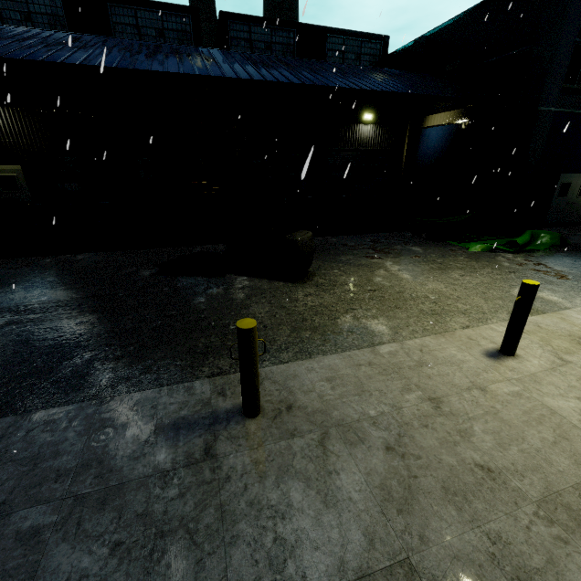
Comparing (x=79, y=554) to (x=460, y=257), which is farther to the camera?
(x=460, y=257)

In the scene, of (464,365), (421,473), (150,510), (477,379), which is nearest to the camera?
(150,510)

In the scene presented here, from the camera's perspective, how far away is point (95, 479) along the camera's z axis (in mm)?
2716

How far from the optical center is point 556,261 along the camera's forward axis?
378 inches

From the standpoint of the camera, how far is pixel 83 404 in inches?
141

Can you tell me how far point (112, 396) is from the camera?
12.8 ft

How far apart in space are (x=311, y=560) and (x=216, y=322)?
4154mm

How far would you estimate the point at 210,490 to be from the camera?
2.63 m

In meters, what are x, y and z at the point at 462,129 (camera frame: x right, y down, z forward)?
(9.40, -8.79, 15.96)

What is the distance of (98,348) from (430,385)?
5.22 m

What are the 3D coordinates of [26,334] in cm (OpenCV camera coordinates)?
(-480, 81, 531)

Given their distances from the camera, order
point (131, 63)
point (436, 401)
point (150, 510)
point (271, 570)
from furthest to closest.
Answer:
point (131, 63) > point (436, 401) > point (150, 510) > point (271, 570)

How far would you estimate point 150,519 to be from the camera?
7.91ft

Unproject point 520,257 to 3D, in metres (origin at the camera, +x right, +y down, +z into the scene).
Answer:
(7.90, -1.14, 10.07)

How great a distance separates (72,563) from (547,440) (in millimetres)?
4462

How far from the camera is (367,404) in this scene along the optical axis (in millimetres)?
3595

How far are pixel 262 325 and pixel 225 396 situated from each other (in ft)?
6.84

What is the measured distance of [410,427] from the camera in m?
3.27

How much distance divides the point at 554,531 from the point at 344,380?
225 cm

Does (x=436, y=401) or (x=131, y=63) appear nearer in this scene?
(x=436, y=401)

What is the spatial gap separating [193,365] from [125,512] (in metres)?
2.17

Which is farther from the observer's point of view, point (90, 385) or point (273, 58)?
point (273, 58)

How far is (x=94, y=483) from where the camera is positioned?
8.78ft
